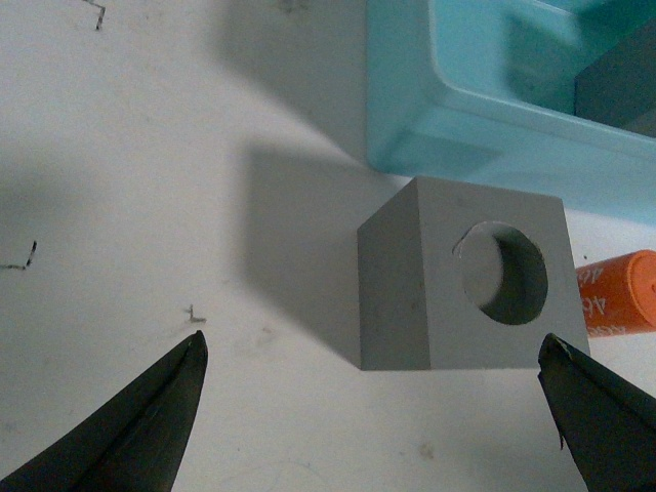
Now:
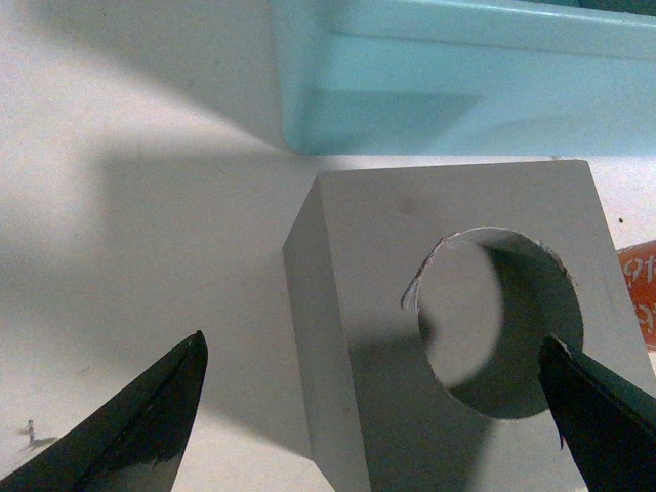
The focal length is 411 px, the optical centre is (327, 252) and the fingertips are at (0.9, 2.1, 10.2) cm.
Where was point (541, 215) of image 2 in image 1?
[532, 223]
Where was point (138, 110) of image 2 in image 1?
[274, 123]
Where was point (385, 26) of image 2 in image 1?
[464, 105]
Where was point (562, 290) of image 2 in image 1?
[538, 267]
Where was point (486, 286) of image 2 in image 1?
[495, 259]
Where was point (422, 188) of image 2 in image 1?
[470, 194]
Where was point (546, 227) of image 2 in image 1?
[534, 229]
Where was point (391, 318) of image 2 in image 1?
[447, 256]
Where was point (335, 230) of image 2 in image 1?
[423, 204]
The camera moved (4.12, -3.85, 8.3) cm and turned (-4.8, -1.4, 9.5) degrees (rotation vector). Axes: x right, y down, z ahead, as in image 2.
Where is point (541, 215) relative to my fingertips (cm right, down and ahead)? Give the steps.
Same point in image 1: (532, 223)
Lens distortion: small
Corrected for the turn = (532, 223) rotated by (4.8, 1.4, -9.5) degrees = (537, 152)
Parallax in y = 152 - 215 = -63 px
Pixels from centre = 152 - 252 = -100 px
Depth = (focal length * move down - pixels from centre * move ahead) / parallax = (411 * (-3.85) - (-100) * 8.3) / (-63) = (-1582.35 - (-830)) / (-63) = -752.35 / (-63) = 11.9 cm
Right of the camera = (x - centre x) * depth / focal length = (541 - 327) * 11.9 / 411 = 6.2 cm
Down from the camera = (y - centre y) * depth / focal length = (215 - 252) * 11.9 / 411 = -1.1 cm
From the fingertips = (right, down, depth) - fingertips = (6.2, -1.1, 11.9) - (0.9, 2.1, 10.2) = (5.3, -3.2, 1.7) cm
Between the fingers? no
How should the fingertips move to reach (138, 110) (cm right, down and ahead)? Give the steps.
Same point in image 1: (274, 123)
Lens distortion: small
Corrected for the turn = (274, 123) rotated by (4.8, 1.4, -9.5) degrees = (259, 95)
Parallax in x = 259 - 138 = 121 px
Pixels from centre = 259 - 327 = -68 px
Depth = (focal length * move right - pixels from centre * move ahead) / parallax = (411 * 4.12 - (-68) * 8.3) / 121 = (1693.32 - (-564.4)) / 121 = 2257.72 / 121 = 18.7 cm
Right of the camera ≈ -8.7 cm
Down from the camera ≈ -6.5 cm
From the fingertips = (right, down, depth) - fingertips = (-8.7, -6.5, 18.7) - (0.9, 2.1, 10.2) = (-9.6, -8.6, 8.5) cm
Between the fingers? no
